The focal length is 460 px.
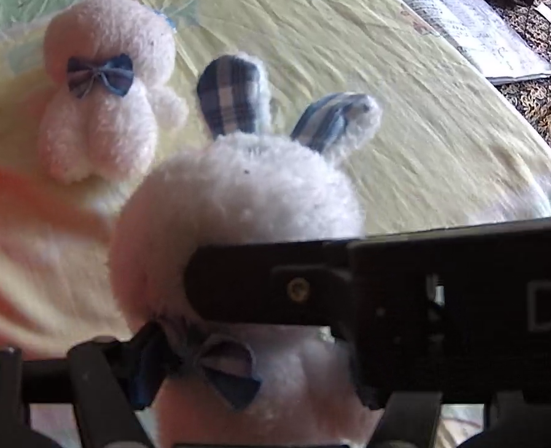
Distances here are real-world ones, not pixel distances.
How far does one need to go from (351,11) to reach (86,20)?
9.31 inches

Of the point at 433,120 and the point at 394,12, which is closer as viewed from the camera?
the point at 433,120

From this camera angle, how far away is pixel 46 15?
1.076ft

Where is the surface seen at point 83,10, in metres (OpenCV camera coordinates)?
(-0.107, -0.119, 0.219)

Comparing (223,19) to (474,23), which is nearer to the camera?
(223,19)

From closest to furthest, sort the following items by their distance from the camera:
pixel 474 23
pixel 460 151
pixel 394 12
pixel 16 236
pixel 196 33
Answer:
pixel 16 236 → pixel 460 151 → pixel 196 33 → pixel 394 12 → pixel 474 23

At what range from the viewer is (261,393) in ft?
0.369

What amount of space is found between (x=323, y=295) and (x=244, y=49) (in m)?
0.272

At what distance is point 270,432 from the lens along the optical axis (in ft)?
0.367

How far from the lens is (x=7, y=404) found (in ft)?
0.220

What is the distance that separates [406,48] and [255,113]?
0.780 ft

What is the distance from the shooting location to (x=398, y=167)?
0.278 metres

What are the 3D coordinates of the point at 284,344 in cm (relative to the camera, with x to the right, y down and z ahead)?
(0.2, 3.2, 11.8)

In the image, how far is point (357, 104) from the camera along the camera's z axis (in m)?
0.171

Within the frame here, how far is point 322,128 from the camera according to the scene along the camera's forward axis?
0.165 m

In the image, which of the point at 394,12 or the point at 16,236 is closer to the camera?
the point at 16,236

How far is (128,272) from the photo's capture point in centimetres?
12.1

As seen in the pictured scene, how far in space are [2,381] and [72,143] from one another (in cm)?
17.2

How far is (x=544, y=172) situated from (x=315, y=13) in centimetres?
22.6

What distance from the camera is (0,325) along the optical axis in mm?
196

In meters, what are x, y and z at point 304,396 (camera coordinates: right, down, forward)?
(0.008, 0.046, 0.116)

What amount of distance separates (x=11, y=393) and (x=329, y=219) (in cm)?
8.5

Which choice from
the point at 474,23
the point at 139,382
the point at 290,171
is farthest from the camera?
the point at 474,23
